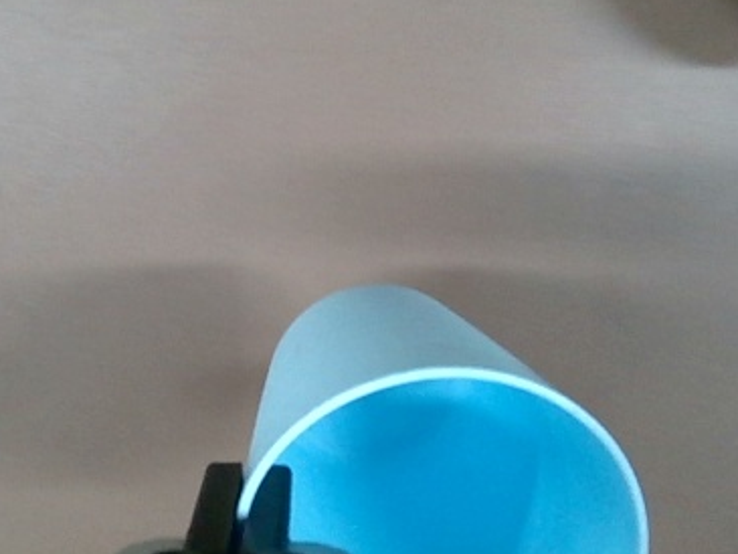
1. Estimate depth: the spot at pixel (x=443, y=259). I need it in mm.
about 292 millimetres
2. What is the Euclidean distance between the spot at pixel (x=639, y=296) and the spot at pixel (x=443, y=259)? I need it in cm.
about 7.6 centimetres
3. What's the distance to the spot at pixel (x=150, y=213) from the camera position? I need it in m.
about 0.275 metres
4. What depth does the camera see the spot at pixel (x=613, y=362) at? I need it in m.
about 0.307 metres
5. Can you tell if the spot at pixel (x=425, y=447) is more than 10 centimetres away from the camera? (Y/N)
Y
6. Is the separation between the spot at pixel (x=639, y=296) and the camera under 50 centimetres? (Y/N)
Y
